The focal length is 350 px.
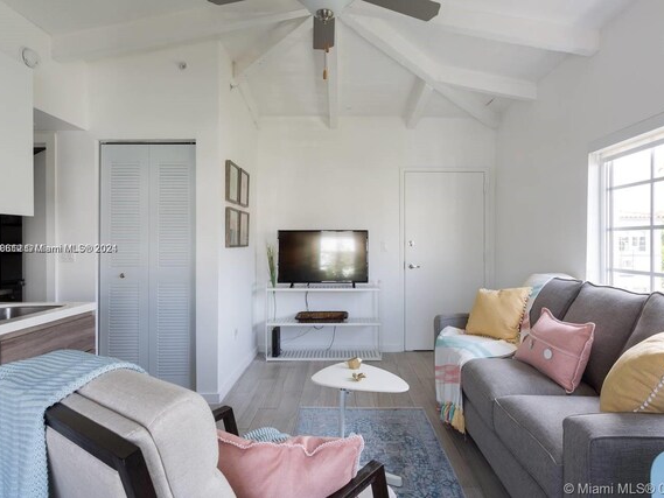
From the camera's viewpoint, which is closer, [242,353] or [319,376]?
[319,376]

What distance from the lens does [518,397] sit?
5.42ft

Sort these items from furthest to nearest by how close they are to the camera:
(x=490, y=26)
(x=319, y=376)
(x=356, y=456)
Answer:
(x=490, y=26) > (x=319, y=376) > (x=356, y=456)

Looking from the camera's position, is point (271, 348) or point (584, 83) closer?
point (584, 83)

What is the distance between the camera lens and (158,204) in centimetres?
288

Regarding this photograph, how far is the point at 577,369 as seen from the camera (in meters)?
1.74

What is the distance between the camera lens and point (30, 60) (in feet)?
7.66

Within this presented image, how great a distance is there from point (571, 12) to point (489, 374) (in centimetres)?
235

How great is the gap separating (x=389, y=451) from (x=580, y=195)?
2.30 meters

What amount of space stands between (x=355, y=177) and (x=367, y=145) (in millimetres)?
406

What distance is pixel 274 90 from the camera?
349 cm

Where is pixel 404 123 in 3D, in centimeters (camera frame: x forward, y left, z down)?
(405, -85, -147)

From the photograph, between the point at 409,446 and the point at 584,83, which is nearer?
the point at 409,446

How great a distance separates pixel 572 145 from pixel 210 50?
2.93m

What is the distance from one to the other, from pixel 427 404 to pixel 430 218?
6.92 feet

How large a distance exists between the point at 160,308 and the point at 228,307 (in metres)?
0.52

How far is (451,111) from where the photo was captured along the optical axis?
388cm

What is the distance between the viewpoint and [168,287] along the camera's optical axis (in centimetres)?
288

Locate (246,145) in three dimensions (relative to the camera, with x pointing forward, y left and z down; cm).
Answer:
(362, 87, -106)

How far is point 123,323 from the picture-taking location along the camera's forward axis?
2.91m

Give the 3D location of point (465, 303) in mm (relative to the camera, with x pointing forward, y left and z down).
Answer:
(4057, -1562, 643)

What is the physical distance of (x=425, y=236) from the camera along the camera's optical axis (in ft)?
13.3

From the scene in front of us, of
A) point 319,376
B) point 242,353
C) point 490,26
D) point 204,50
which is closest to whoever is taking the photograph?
point 319,376
